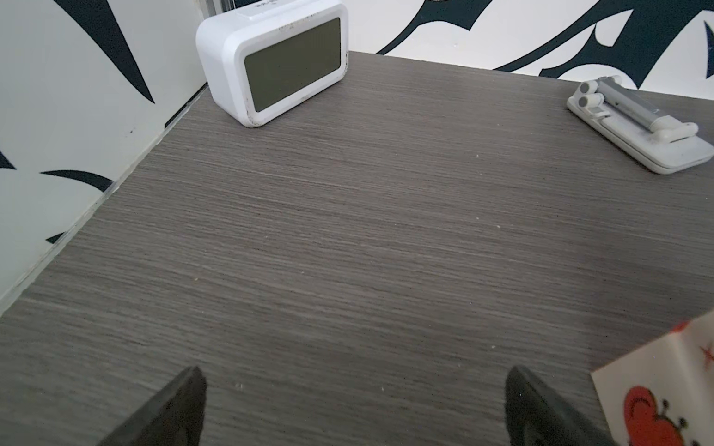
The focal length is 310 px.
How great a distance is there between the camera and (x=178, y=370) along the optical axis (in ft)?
0.520

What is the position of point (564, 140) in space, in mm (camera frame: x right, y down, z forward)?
(195, -73, 291)

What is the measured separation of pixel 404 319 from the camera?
181 mm

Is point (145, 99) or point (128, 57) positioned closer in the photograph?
point (128, 57)

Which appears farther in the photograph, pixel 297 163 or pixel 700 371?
pixel 297 163

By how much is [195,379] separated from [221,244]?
0.128 meters

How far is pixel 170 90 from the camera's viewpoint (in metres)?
0.361

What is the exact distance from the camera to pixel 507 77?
361 mm

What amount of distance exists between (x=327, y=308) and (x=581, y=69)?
1.383ft

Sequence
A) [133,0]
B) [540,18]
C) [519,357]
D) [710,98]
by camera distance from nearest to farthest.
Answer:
[519,357] < [133,0] < [540,18] < [710,98]

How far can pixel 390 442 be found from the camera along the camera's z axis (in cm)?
14.5

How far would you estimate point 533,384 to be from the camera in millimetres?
78

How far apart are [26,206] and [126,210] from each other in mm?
95

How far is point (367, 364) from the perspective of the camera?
165 millimetres

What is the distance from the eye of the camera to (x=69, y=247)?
0.650ft

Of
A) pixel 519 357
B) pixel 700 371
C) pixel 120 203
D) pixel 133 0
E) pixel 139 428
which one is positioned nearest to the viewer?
pixel 139 428

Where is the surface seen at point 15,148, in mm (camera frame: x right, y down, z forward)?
(-253, -51, 222)

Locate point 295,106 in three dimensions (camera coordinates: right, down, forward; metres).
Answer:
(-0.060, -0.107, 0.298)

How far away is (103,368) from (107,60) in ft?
0.862

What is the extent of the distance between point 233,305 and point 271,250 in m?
0.040

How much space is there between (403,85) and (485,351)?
26.6 centimetres

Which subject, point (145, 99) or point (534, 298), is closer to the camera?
point (534, 298)

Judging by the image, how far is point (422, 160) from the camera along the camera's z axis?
266mm
